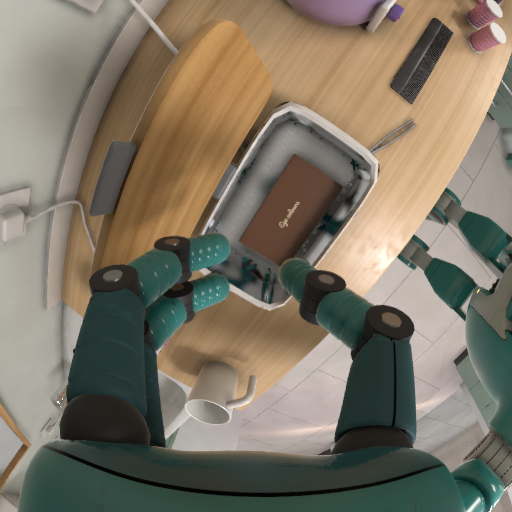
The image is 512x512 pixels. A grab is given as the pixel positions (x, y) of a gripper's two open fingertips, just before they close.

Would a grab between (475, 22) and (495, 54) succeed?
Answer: Yes

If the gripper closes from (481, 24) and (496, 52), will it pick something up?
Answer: Yes

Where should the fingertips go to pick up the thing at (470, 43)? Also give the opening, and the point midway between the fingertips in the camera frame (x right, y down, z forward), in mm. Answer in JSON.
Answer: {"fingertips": [[475, 22], [496, 53]], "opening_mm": 55, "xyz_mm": [339, -321, 146]}

